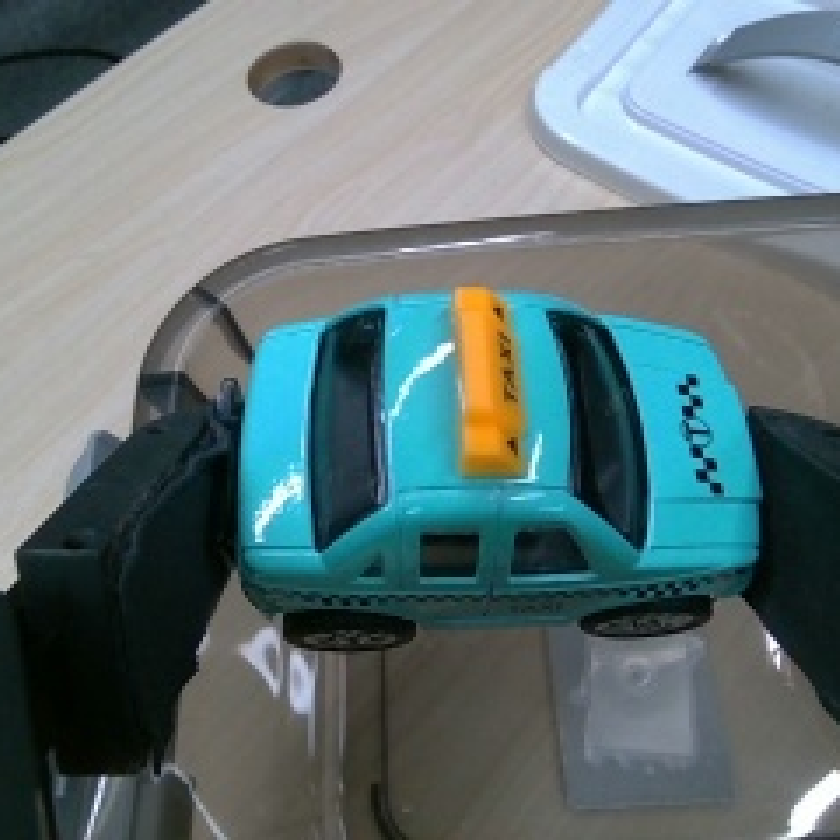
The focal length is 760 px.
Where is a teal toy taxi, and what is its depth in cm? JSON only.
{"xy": [498, 474], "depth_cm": 7.9}
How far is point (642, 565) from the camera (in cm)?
8.4
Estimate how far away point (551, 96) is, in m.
0.356
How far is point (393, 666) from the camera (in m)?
0.254
